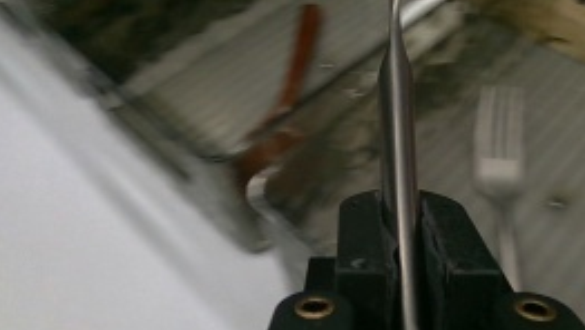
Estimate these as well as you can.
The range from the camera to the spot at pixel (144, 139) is 27cm.
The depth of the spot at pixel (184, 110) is 32cm.
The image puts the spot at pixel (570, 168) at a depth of 25cm.
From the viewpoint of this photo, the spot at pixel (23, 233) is 28cm away.
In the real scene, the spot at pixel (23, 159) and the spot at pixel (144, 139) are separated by 10cm, point to point.
